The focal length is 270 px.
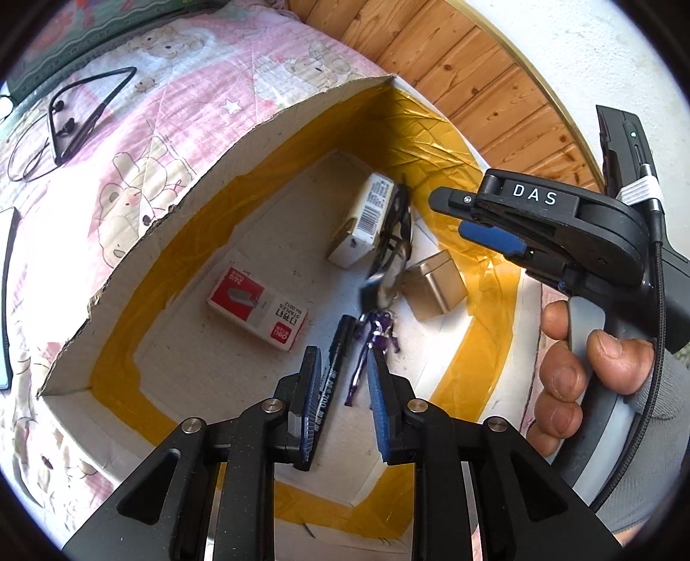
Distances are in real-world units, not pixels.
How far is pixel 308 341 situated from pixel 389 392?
0.429 ft

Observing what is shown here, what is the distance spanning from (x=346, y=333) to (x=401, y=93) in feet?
0.709

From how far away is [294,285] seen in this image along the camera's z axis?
216mm

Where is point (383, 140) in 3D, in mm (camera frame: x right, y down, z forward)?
(42, -145, 235)

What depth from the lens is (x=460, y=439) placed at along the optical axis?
2.63 inches

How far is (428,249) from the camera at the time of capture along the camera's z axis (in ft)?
0.984

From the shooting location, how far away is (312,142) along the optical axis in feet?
0.606

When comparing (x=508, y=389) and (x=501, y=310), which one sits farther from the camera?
(x=501, y=310)

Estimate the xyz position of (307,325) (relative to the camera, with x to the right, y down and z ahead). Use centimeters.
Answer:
(-2.7, 3.2, 21.3)

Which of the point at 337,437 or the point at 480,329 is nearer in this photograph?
the point at 337,437

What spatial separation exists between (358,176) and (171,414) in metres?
0.281

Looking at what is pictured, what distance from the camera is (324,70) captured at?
31.4 centimetres

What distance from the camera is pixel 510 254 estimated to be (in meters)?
0.165

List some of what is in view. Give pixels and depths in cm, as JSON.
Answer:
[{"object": "yellow-taped cardboard box", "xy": [130, 276], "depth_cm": 7.7}, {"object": "black marker", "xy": [332, 376], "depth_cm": 20.7}, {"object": "small brass-coloured block", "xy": [436, 285], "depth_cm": 22.9}, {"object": "red staple box", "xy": [259, 307], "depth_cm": 18.3}, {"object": "white carton", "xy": [367, 216], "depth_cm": 20.1}]

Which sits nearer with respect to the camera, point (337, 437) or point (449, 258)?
point (337, 437)

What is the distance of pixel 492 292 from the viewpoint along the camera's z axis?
248mm

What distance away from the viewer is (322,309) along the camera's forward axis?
22.3 centimetres

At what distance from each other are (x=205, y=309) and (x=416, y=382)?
0.206 metres
